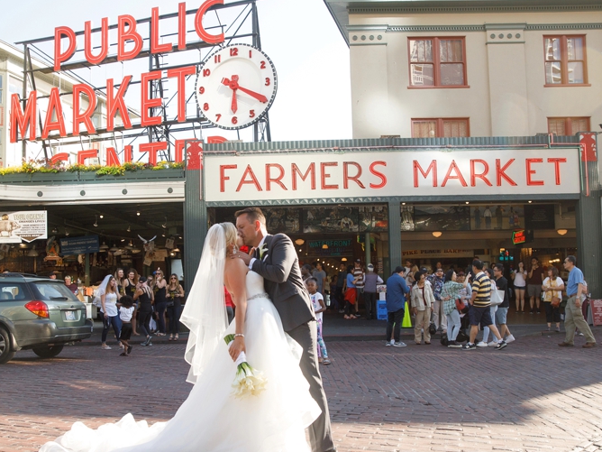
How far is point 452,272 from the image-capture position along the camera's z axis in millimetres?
15805

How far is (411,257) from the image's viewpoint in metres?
26.1

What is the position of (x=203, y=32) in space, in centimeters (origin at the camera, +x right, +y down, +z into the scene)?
(-387, -762, 2519)

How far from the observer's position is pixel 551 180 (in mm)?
19407

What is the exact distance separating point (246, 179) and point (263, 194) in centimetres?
69

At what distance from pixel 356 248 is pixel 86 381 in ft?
53.7

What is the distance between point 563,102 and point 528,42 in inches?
91.8

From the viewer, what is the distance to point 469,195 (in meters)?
19.1

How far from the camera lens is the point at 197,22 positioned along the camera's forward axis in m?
25.3

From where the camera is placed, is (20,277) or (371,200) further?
(371,200)

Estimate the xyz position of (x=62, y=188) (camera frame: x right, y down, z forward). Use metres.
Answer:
(-7.22, -1.15, 18.89)

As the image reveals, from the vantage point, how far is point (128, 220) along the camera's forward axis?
2357 centimetres

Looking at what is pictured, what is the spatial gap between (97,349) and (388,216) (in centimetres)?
925

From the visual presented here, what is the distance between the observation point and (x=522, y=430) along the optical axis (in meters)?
6.23

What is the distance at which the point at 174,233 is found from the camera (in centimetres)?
2416

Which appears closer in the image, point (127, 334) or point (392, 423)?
point (392, 423)

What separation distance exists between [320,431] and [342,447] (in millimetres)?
842

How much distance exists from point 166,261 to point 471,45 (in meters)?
14.1

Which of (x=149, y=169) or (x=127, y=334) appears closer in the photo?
(x=127, y=334)

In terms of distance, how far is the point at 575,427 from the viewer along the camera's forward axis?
21.1 ft

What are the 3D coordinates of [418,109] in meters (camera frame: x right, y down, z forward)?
(3.91, -3.88, 21.81)

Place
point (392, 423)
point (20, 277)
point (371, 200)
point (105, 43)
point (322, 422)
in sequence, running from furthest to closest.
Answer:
point (105, 43)
point (371, 200)
point (20, 277)
point (392, 423)
point (322, 422)

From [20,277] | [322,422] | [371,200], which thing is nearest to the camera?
[322,422]
